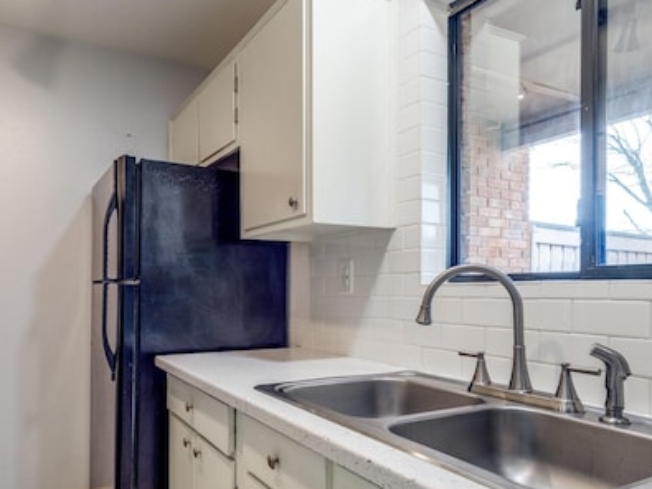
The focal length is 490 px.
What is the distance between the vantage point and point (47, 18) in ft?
7.56

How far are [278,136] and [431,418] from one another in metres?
1.08

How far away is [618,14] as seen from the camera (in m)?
1.47

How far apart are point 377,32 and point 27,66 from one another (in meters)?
1.78

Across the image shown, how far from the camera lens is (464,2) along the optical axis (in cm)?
179

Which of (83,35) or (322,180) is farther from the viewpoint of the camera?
(83,35)

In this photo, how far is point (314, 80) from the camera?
1.63m

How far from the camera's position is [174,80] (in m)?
2.81

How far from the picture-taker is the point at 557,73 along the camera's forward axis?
171cm

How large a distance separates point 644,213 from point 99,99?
95.4 inches

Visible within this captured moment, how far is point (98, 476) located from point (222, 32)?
2291 millimetres

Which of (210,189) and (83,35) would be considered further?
(83,35)

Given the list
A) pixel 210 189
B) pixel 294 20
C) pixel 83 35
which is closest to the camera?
pixel 294 20

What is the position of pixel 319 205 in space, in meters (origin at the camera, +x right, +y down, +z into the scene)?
(-0.03, -0.12, 1.62)

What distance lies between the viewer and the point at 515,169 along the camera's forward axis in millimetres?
1765

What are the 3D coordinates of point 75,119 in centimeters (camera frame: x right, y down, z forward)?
(-133, -66, 247)

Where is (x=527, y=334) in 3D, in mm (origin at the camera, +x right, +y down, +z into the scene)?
(522, 244, 1408)

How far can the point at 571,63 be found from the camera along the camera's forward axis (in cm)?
164

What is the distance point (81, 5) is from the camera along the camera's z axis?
222cm

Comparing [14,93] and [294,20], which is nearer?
[294,20]

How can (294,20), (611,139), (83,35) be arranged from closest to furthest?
1. (611,139)
2. (294,20)
3. (83,35)

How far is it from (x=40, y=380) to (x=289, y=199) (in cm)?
168

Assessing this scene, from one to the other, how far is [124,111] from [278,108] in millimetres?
1291
